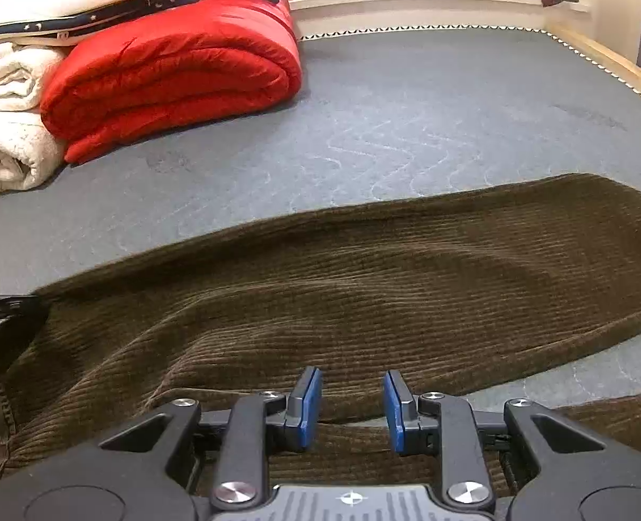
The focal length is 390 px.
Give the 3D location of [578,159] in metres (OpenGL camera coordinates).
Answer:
(0.385, 0.160, -0.494)

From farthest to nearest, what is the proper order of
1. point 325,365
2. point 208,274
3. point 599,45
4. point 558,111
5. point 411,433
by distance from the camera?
point 599,45 → point 558,111 → point 208,274 → point 325,365 → point 411,433

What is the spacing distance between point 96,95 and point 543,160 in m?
0.81

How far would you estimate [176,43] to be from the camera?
2.000 feet

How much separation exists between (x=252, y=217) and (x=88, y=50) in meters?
0.57

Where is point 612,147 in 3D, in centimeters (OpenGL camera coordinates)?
(48.0, 20.0, -51.0)

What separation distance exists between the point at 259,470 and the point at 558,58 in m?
1.18

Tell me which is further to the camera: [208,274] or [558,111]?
[558,111]

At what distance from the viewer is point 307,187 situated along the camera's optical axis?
1.736 feet

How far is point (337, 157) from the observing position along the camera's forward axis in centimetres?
57.2

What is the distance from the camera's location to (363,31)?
1101 mm

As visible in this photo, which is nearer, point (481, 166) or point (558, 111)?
point (481, 166)

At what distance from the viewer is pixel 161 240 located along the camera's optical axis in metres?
0.51

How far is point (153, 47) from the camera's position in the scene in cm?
60.6

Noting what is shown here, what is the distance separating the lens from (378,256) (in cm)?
38.7

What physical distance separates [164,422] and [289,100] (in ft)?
2.54

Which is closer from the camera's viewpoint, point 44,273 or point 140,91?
point 44,273

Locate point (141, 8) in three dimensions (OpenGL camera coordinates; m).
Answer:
(-0.392, 0.538, -0.656)

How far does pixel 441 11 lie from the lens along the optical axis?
1.05 meters

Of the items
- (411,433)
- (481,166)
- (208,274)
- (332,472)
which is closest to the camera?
(411,433)

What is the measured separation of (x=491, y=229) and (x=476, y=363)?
0.17 meters

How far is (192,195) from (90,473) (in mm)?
552

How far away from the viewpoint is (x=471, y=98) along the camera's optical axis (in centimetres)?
67.2
